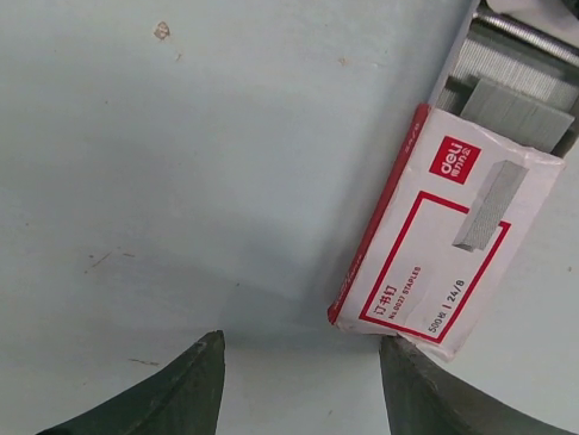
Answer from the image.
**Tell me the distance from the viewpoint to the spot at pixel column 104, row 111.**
Approximately 12.5 cm.

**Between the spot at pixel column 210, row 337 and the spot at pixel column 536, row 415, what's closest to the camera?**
The spot at pixel column 210, row 337.

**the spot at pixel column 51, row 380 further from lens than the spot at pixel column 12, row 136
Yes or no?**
Yes.

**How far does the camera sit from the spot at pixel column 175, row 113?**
Approximately 12.4 cm.

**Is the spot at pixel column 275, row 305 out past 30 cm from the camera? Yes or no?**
No.

